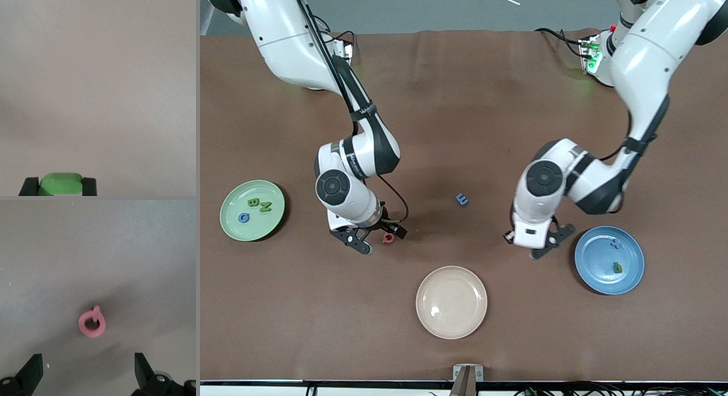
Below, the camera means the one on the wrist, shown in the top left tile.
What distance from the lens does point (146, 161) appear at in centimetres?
25.2

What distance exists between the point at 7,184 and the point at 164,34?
0.188m

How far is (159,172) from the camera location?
0.254 meters

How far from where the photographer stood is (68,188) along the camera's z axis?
0.145 m

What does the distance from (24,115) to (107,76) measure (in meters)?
0.078

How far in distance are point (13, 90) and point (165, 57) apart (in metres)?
0.131

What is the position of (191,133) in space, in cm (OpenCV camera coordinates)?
(8.0, 3.1, 25.3)

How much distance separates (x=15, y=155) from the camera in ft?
0.802

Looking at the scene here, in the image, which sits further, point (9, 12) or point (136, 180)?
point (136, 180)

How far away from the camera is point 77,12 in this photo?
0.775ft

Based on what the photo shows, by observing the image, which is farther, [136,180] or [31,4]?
[136,180]

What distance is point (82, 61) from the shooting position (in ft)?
0.789

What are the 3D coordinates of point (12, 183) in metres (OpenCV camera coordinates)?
(-0.076, 0.075, 0.247)

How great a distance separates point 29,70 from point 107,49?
0.068 metres

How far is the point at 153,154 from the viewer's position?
25.2 centimetres

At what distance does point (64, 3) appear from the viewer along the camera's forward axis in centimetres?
23.5

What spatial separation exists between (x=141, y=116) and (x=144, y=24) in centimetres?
7.8

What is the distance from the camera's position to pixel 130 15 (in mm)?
239

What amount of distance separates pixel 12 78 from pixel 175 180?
6.55 inches

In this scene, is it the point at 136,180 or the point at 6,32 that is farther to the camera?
the point at 136,180

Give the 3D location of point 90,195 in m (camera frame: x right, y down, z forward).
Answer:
(-0.004, 0.048, 0.140)
